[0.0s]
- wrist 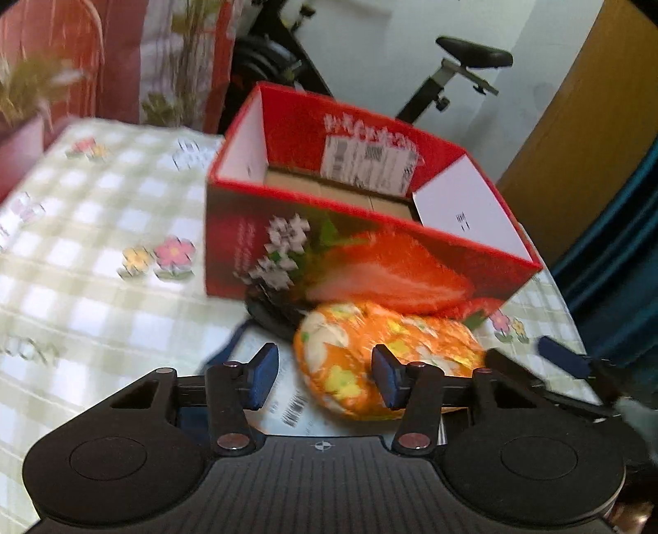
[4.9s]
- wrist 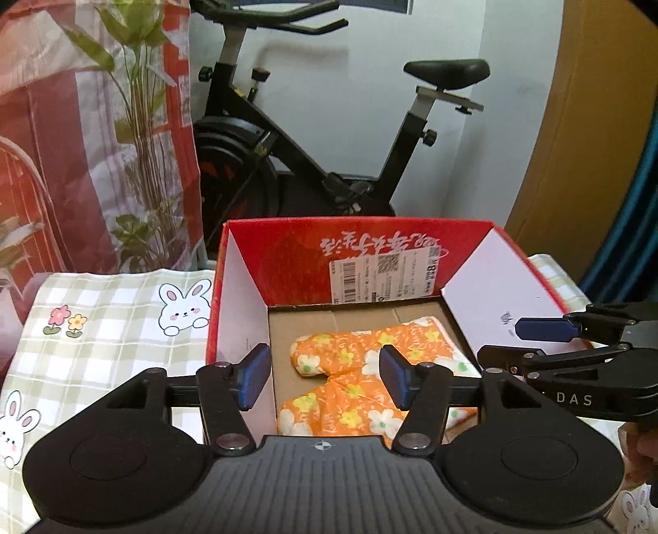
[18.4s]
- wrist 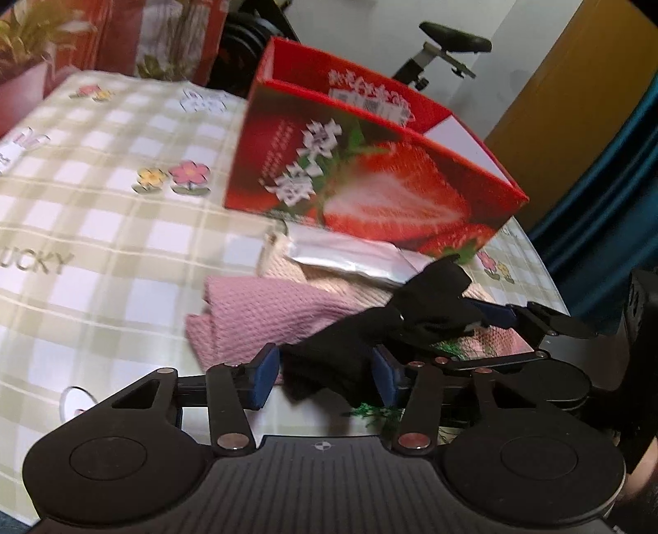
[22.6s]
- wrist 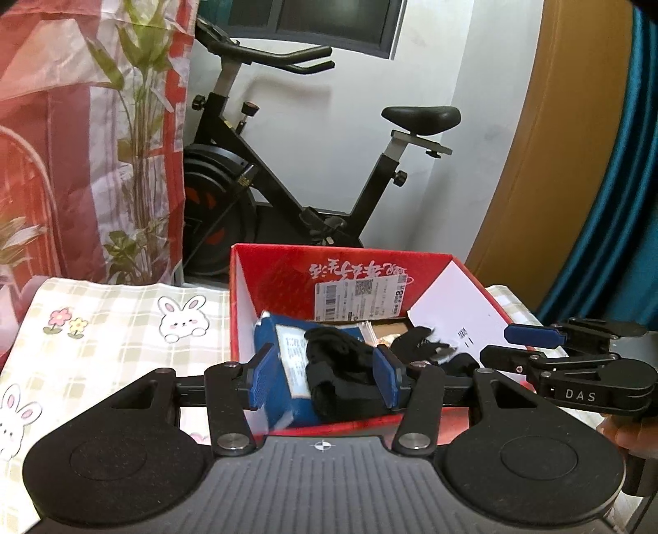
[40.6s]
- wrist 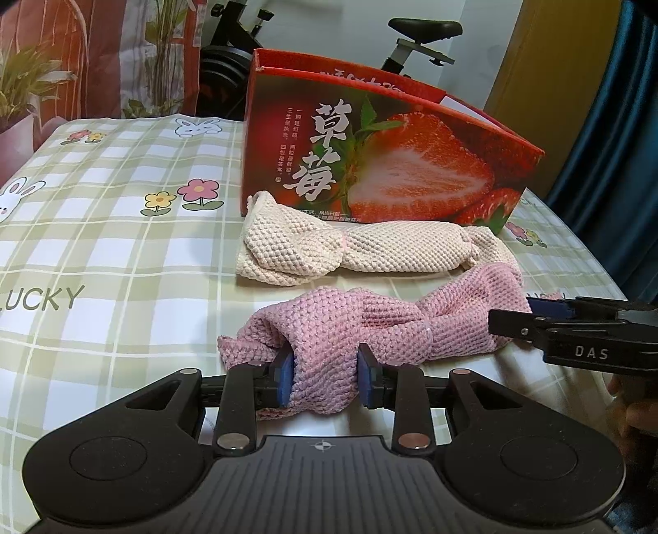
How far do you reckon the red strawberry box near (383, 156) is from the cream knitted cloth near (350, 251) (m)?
0.089 m

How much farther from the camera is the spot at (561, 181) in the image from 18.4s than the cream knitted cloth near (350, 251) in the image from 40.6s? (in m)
0.449 m

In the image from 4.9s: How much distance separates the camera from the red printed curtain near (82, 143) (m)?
0.383 m

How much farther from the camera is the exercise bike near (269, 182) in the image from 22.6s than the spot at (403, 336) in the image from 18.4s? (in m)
0.776 m

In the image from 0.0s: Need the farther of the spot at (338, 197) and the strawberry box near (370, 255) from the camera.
the spot at (338, 197)

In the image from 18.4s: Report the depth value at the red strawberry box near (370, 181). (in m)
0.261 m

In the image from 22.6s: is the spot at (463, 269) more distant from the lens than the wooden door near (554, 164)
no

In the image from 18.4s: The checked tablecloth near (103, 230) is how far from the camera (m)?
0.205 m

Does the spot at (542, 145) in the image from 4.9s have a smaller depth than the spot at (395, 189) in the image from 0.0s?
no

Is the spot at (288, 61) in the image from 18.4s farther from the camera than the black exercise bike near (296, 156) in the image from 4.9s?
no

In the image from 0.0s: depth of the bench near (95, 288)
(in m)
0.233 m

